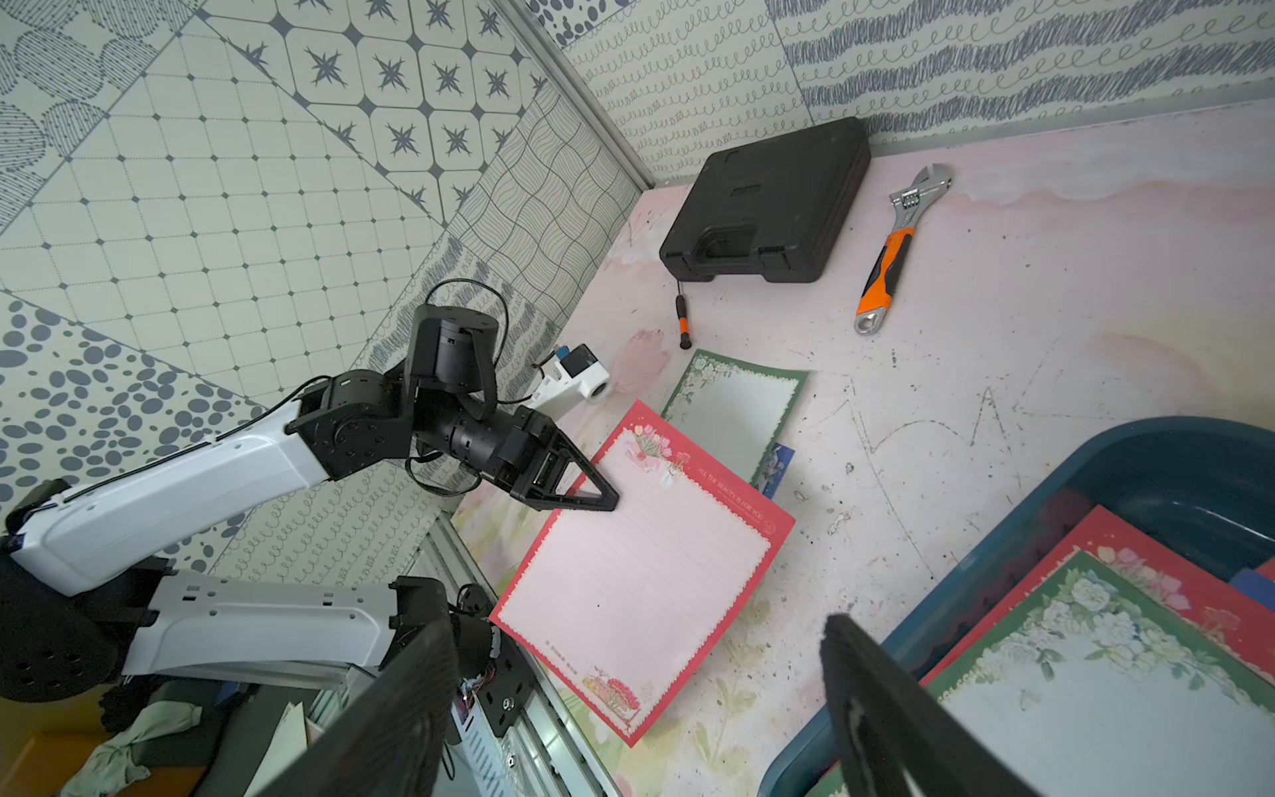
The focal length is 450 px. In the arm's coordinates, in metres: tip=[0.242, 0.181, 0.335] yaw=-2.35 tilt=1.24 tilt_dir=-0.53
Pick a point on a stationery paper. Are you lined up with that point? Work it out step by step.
Stationery paper: pixel (635, 582)
Spot straight below the gripper: (916, 744)
Offset right in the picture ≈ -0.163 m
Offset up in the picture ≈ 0.102 m
Picture right, in the arm's axes = (cos(yaw), sin(yaw)) = (cos(-2.35), sin(-2.35)) = (-0.703, -0.711)
Picture up, in the arm's axes = (-sin(yaw), cos(yaw)) = (0.711, -0.703)
Move = offset right × picture right + offset up × picture up = -0.163 × (-0.703, -0.711) + 0.102 × (0.711, -0.703) = (0.187, 0.044) m
Goal = tip + move = (0.242, 0.181) + (0.187, 0.044) = (0.429, 0.225) m
Length of the move = √(0.187² + 0.044²) = 0.192 m
Lined up (within 0.02 m)? 0.192 ≥ 0.02, so no
